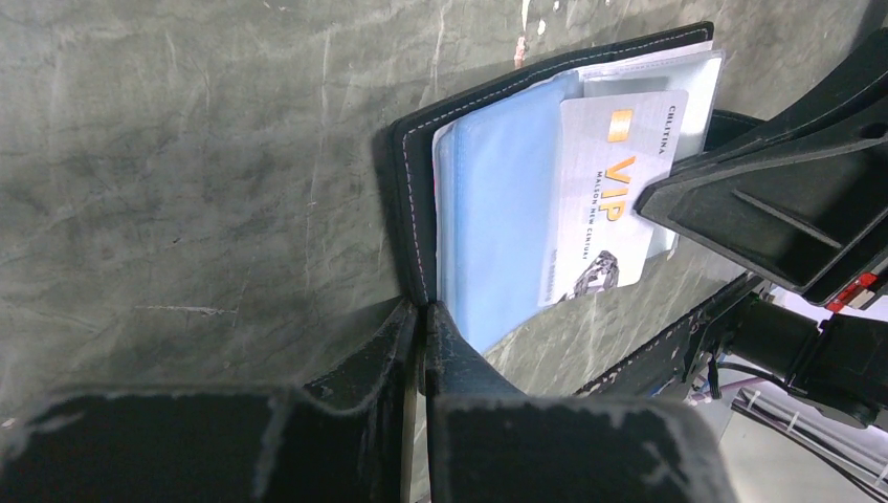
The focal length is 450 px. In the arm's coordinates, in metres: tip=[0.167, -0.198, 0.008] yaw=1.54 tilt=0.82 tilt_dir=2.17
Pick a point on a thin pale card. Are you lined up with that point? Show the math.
Thin pale card: pixel (621, 128)
Going straight down, the gripper lands at: (414, 300)
Offset right in the picture ≈ 0.077 m
Offset up in the picture ≈ 0.051 m
Picture right, in the arm's axes = (cos(yaw), sin(yaw)) = (cos(1.54), sin(1.54)) = (0.031, 1.000)
Picture up, in the arm's axes = (-sin(yaw), cos(yaw)) = (-1.000, 0.031)
Move = offset right × picture right + offset up × picture up = 0.077 × (0.031, 1.000) + 0.051 × (-1.000, 0.031) = (-0.049, 0.079) m
New position = tip + move = (0.167, -0.198) + (-0.049, 0.079) = (0.118, -0.119) m
Length of the move = √((-0.049)² + 0.079²) = 0.093 m
Lined up (within 0.02 m)? 0.093 ≥ 0.02, so no
